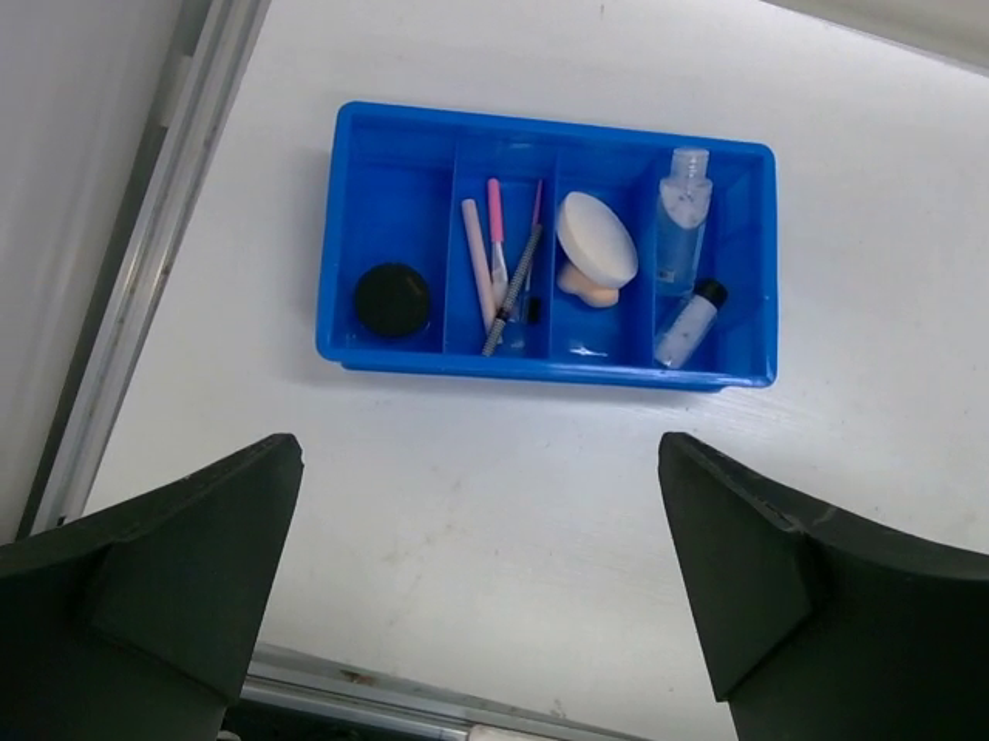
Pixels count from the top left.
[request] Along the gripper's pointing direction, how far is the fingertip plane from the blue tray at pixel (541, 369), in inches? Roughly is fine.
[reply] 8 in.
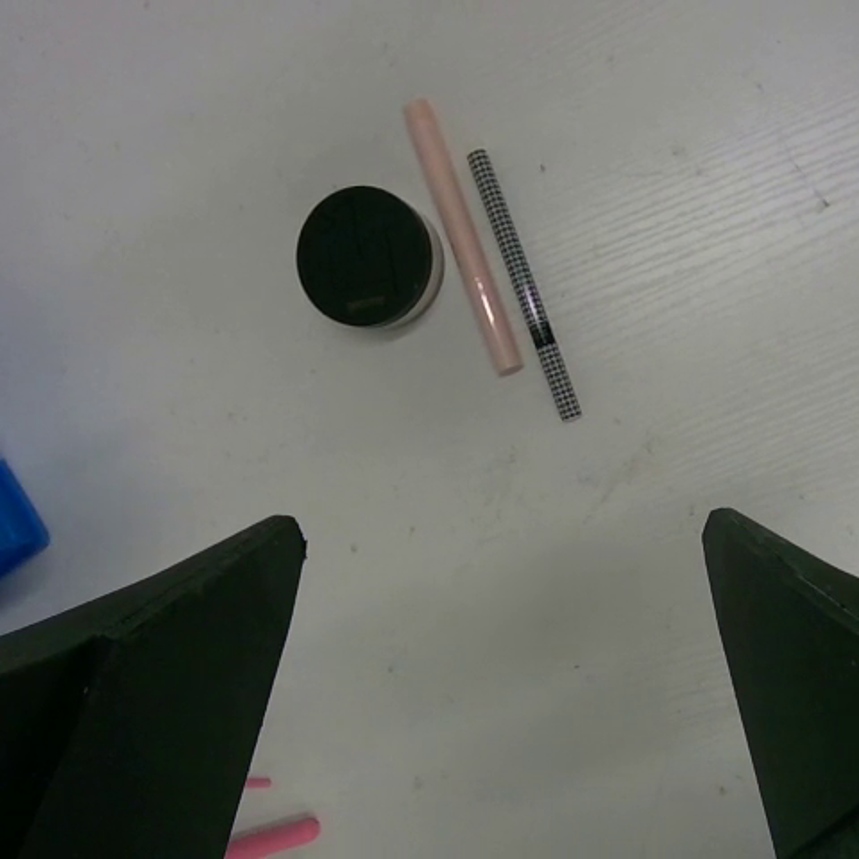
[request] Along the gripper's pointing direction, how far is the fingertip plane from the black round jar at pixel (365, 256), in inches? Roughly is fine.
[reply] 7 in.
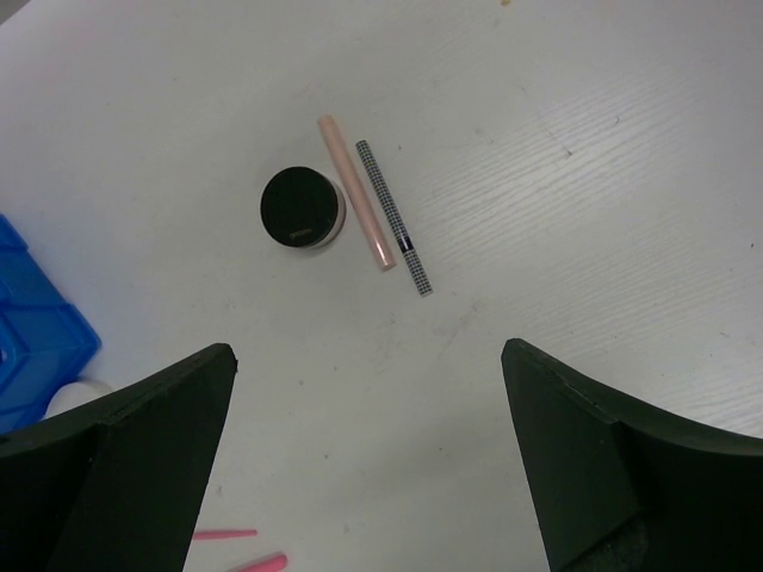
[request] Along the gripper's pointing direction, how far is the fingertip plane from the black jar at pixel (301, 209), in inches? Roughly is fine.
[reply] 8 in.
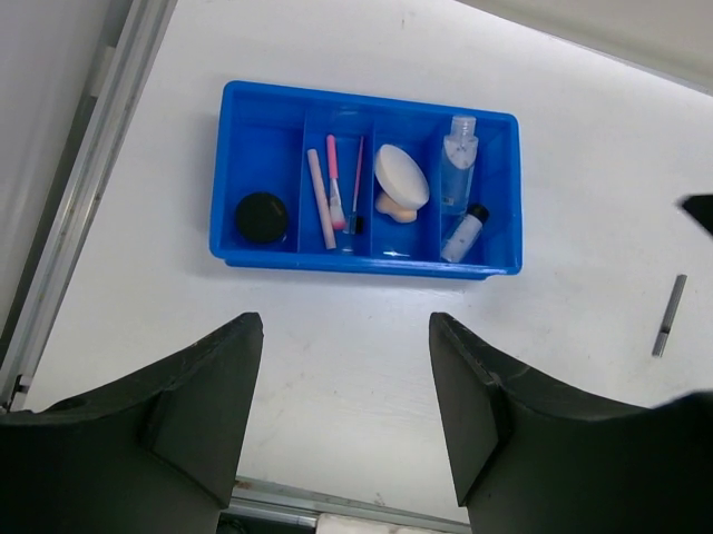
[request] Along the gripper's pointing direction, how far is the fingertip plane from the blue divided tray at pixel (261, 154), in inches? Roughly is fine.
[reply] 15 in.
